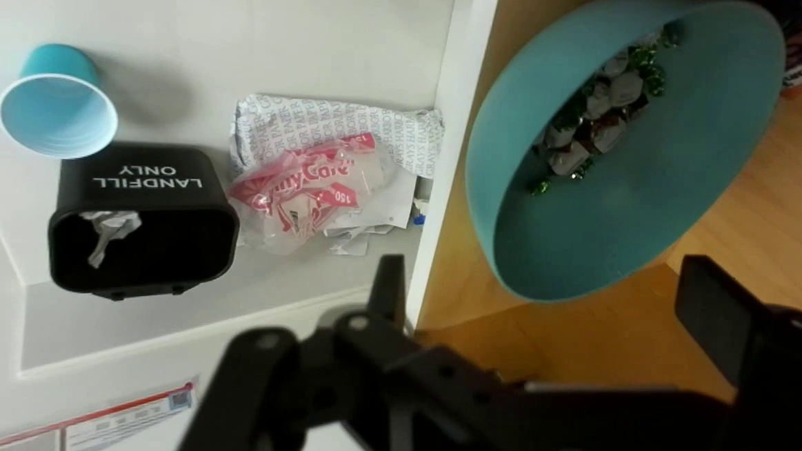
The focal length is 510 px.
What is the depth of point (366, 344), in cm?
10.7
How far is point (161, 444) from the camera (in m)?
0.61
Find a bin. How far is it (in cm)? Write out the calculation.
Position in the image: (147, 174)
Edge pixels: (143, 143), (143, 296)
Apparent size = 296 - 143 = 153 px
Physical size ≈ 20.0 cm
Distance from the camera = focal length · physical size / apparent size = 510 · 20.0 / 153 = 66.7 cm
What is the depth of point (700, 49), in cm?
26.8
